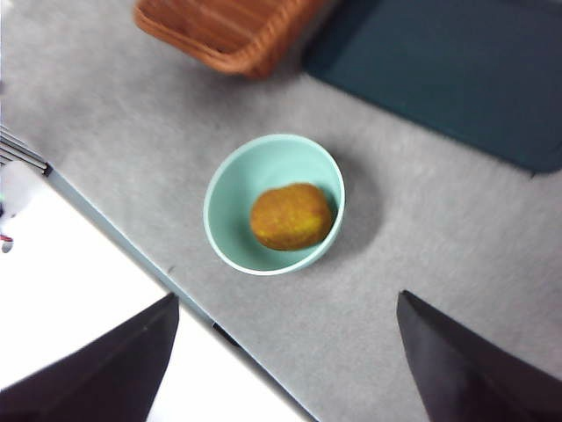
Query: How much reach is still needed along the approach axis to get level with the yellow-brown fruit located at (291,216) in cm? Number only.
Result: 19.1
Query: Along the line the hand is pointing, how far ahead of the fingertips does the bowl located at (230,189) lie in cm? Number only.
Result: 23.1
Query: Where does the bowl located at (230,189) sit laterally compared with the fingertips in cm? Number only. Positive means right.
Result: -5.2
Query: Please report the left/right offset of the yellow-brown fruit located at (291,216) from the gripper. Use cm. Number only. Use signs: + is right.
Result: 0.3
